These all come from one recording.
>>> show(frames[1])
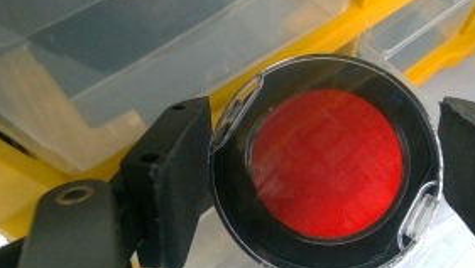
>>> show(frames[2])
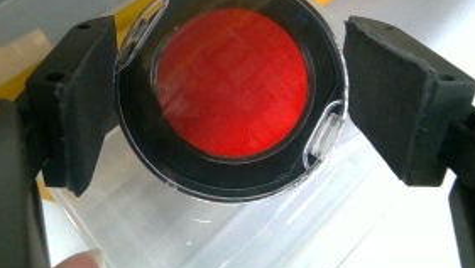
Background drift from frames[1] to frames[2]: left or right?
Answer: left
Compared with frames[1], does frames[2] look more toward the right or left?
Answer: right
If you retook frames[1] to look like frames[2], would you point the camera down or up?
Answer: down
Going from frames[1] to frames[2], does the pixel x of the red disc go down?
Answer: yes
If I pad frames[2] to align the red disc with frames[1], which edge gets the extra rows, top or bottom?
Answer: top
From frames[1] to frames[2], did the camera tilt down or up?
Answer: down
